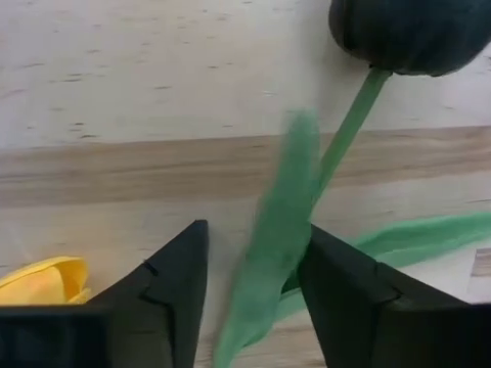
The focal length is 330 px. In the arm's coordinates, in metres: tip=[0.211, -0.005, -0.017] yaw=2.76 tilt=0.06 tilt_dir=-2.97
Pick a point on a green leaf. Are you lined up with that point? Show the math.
Green leaf: at (280, 225)
Where the gripper would land: (259, 237)
Gap right in the picture ≈ 0.005 m
Gap up in the picture ≈ 0.006 m
Picture right, in the arm's axes = (cos(yaw), sin(yaw)) = (cos(2.76), sin(2.76)) = (-0.928, 0.372)
Picture up, in the arm's axes = (-sin(yaw), cos(yaw)) = (-0.372, -0.928)
Move = gap right * picture right + gap up * picture up = 0.005 * (-0.928, 0.372) + 0.006 * (-0.372, -0.928) = (-0.007, -0.004) m
Target = tip + move = (0.211, -0.005) + (-0.007, -0.004) = (0.204, -0.009) m
Distance to move = sqrt((-0.007)^2 + (-0.004)^2) = 0.008 m
Lined up (within 0.02 m)? 0.008 < 0.02, so yes
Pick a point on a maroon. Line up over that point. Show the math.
Maroon: at (423, 32)
Where the gripper would land: (259, 237)
Gap right in the picture ≈ 0.028 m
Gap up in the picture ≈ 0.060 m
Picture right, in the arm's axes = (cos(yaw), sin(yaw)) = (cos(2.76), sin(2.76)) = (-0.928, 0.372)
Picture up, in the arm's axes = (-sin(yaw), cos(yaw)) = (-0.372, -0.928)
Move = gap right * picture right + gap up * picture up = 0.028 * (-0.928, 0.372) + 0.060 * (-0.372, -0.928) = (-0.048, -0.045) m
Target = tip + move = (0.211, -0.005) + (-0.048, -0.045) = (0.163, -0.050) m
Distance to move = sqrt((-0.048)^2 + (-0.045)^2) = 0.066 m
Lined up to begin with (within 0.02 m)? 0.066 >= 0.02, so no
